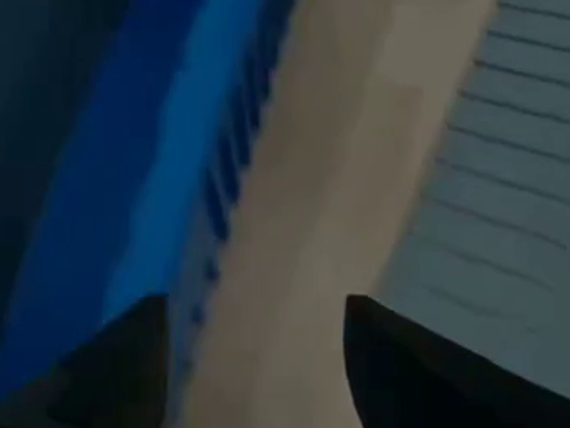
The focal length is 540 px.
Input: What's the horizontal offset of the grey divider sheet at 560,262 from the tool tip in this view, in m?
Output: 0.214 m to the right
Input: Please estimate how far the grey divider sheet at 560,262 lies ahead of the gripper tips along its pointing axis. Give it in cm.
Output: 22.0 cm
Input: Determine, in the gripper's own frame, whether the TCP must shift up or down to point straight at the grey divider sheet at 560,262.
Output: down
